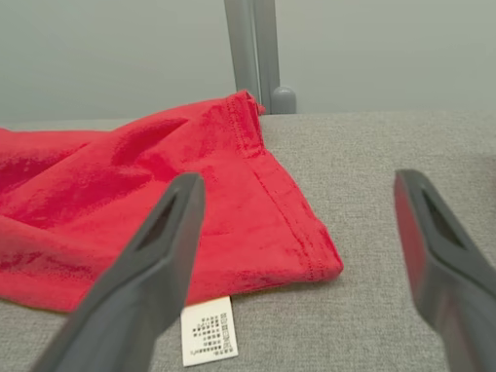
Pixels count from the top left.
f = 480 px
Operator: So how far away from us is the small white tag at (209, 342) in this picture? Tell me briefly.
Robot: The small white tag at (209, 342) has a depth from the camera of 23.2cm.
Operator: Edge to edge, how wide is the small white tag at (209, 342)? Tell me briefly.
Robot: Measured across, the small white tag at (209, 342) comes to 2.6cm.
